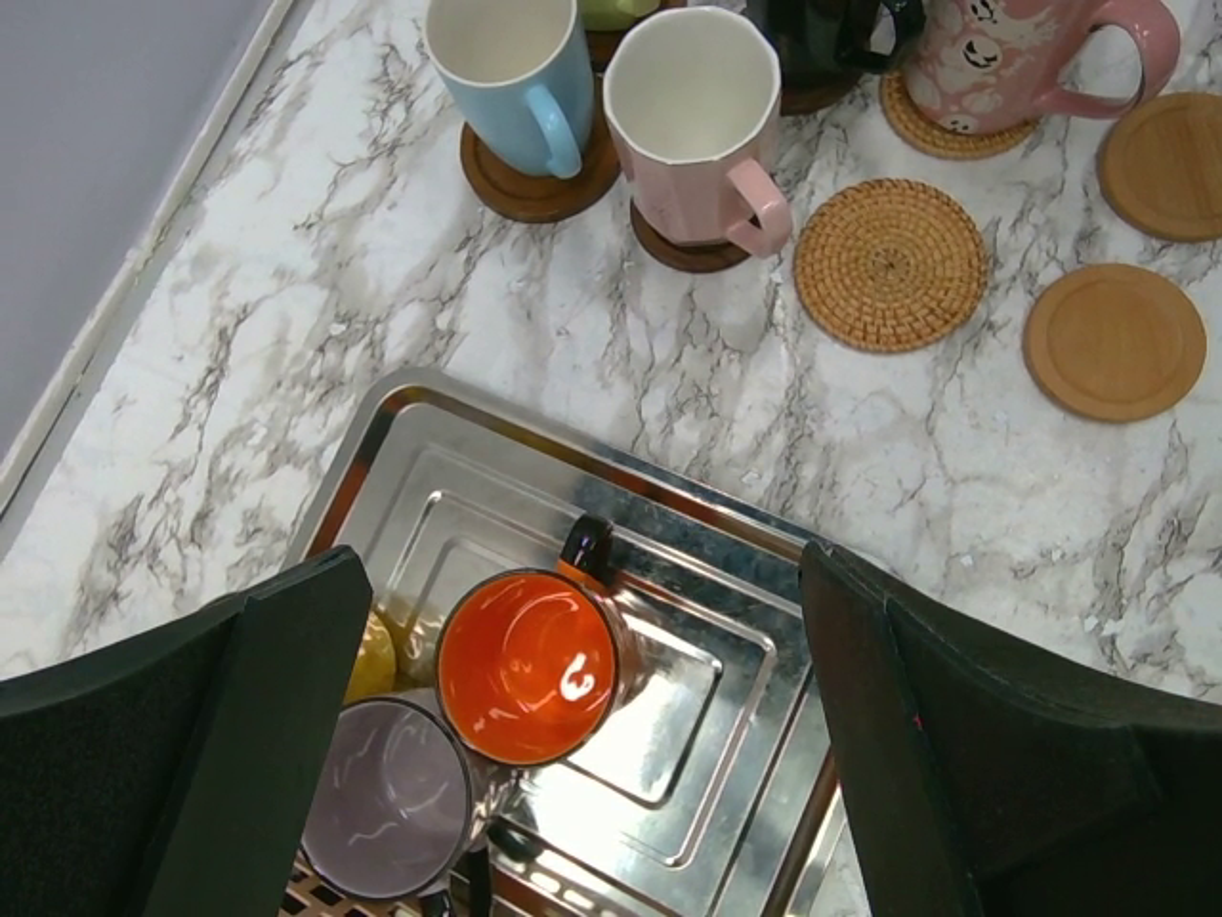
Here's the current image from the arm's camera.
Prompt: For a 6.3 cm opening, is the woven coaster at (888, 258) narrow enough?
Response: no

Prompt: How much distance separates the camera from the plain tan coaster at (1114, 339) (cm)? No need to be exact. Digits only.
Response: 40

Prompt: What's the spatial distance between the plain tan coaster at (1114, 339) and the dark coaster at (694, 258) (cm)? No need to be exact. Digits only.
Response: 24

